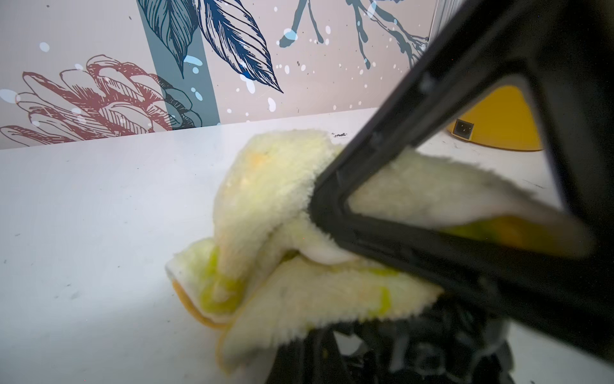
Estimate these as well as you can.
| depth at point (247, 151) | 7.6 cm. |
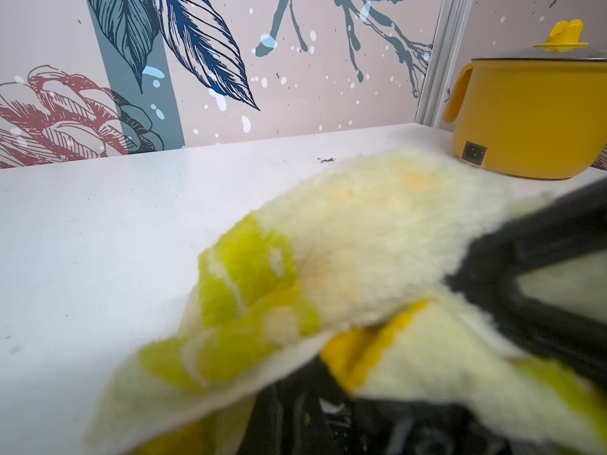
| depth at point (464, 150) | 38.3 cm. |
